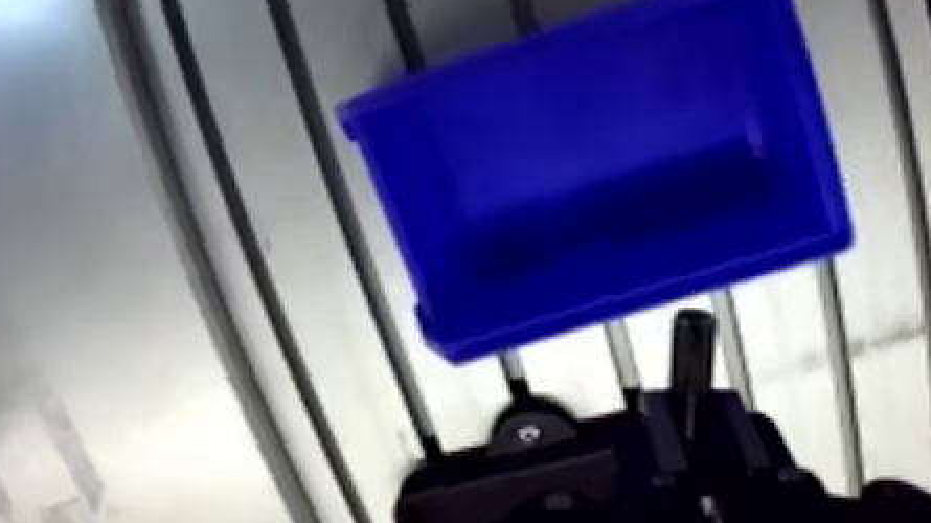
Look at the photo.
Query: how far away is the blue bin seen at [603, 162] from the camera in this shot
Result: 332 mm
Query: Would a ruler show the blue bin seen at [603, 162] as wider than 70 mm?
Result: yes
